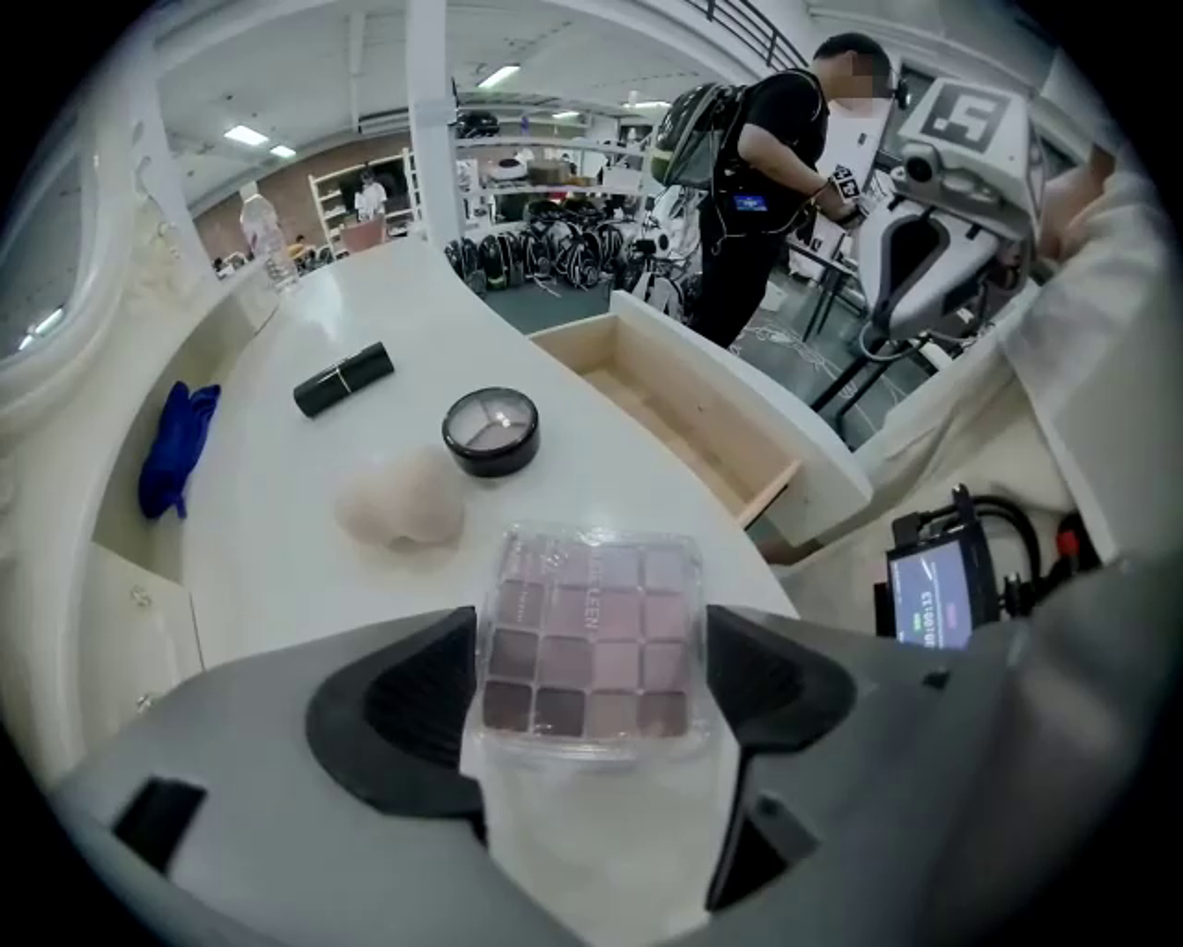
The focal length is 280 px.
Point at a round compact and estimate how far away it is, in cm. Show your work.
Pixel: (490, 430)
Endpoints: (444, 436), (536, 428)
Span in pixels = √((536 − 444)² + (436 − 428)²) = 92 px
Real span ≈ 4.6 cm
Depth = focal length × real span / span in pixels = 280 × 4.6 / 92 = 14.0 cm
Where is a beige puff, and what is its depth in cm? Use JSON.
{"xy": [413, 498], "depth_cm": 9.5}
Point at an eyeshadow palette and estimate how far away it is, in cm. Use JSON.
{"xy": [588, 663], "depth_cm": 9.7}
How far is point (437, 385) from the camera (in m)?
0.173
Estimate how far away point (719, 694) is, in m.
0.069
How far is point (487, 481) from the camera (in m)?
0.137
